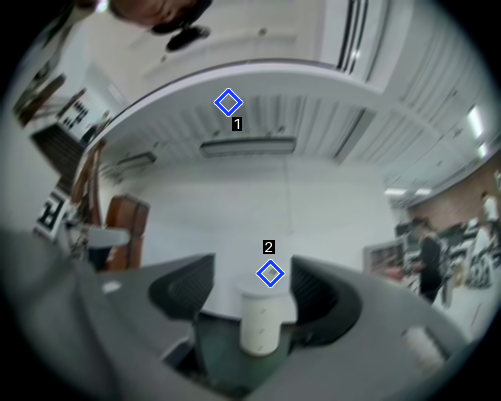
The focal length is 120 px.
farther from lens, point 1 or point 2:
point 2
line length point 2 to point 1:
7 feet
